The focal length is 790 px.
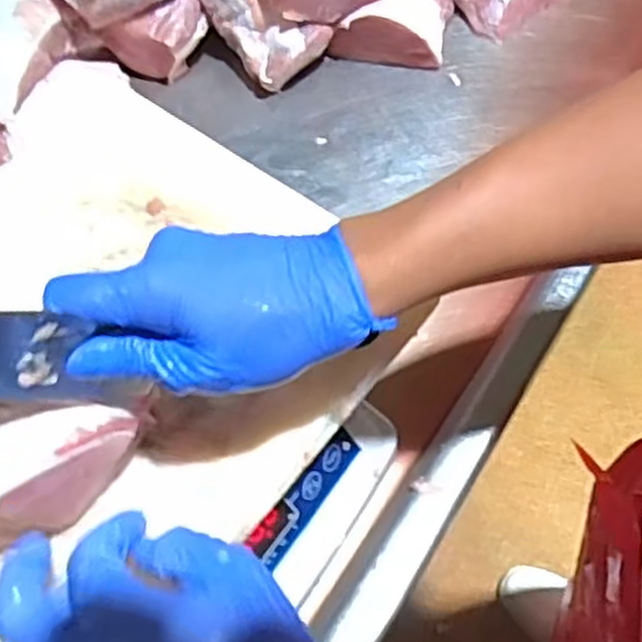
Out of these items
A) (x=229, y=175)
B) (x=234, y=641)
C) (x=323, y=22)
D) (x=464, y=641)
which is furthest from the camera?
(x=464, y=641)

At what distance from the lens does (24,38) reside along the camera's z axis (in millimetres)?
770

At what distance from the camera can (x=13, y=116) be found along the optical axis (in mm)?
773

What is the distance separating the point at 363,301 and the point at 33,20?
0.61 metres

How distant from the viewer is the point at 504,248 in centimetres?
34.8

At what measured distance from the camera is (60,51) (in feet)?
2.71

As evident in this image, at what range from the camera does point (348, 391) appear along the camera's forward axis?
1.487 ft

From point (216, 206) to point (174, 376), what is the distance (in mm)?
200

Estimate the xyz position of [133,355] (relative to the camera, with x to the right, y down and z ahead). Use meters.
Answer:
(-0.082, 0.014, 0.364)

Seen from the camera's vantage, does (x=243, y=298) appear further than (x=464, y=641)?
No

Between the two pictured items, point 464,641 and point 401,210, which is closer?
point 401,210

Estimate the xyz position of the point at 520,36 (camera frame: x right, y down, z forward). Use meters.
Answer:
(0.226, -0.323, 0.843)

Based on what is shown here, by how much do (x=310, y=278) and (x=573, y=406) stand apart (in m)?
1.27

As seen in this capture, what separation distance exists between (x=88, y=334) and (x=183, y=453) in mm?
113

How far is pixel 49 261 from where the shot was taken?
1.721 feet

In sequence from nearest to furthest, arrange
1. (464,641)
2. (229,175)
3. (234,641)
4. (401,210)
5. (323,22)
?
(234,641)
(401,210)
(229,175)
(323,22)
(464,641)

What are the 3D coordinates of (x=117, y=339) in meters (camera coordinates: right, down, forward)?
(-0.089, 0.007, 0.363)

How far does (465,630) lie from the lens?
1.31 metres

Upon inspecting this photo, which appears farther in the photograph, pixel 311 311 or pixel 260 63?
pixel 260 63

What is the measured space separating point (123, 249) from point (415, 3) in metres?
0.48

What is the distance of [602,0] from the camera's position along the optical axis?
0.86 meters

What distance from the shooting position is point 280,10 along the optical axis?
0.77 m

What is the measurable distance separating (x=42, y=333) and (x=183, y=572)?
0.381 ft
